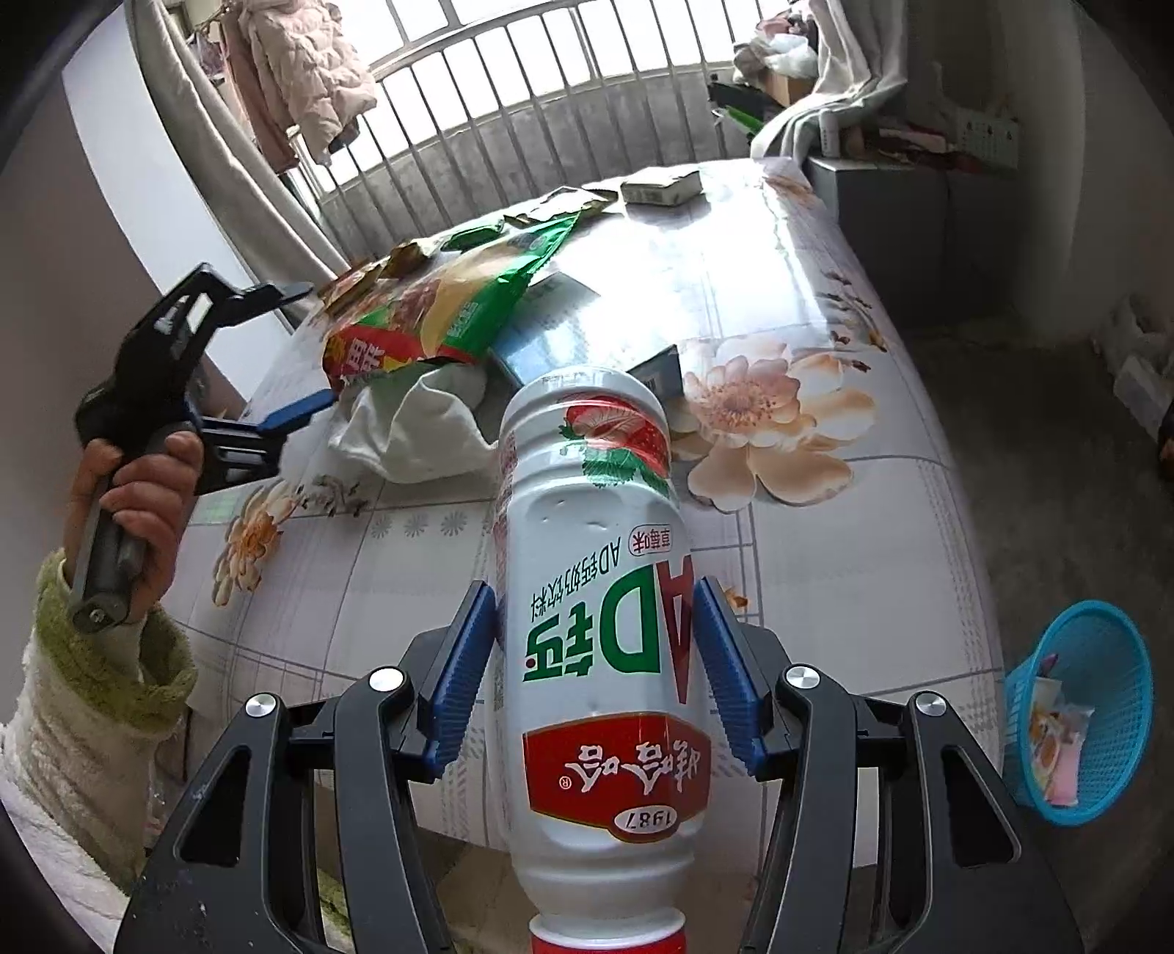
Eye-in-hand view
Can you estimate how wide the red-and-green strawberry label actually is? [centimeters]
3.3

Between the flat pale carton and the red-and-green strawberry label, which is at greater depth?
flat pale carton

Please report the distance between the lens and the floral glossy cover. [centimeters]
16.4

